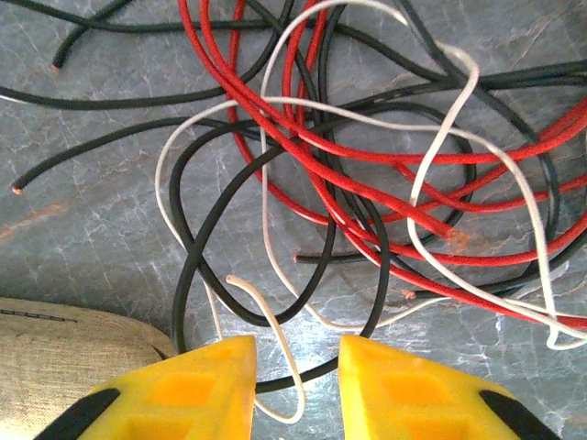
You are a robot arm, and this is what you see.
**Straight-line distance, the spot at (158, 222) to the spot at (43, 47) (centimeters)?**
9.4 cm

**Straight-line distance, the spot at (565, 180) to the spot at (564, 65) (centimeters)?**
4.1 cm

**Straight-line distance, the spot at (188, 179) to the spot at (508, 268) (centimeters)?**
13.6 cm

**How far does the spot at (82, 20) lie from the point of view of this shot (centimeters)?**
About 15.2 cm from the camera.

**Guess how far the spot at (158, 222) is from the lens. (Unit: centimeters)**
The camera is 16.2 cm from the spot at (158, 222).

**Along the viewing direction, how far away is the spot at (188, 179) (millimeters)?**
Somewhere near 157 mm.

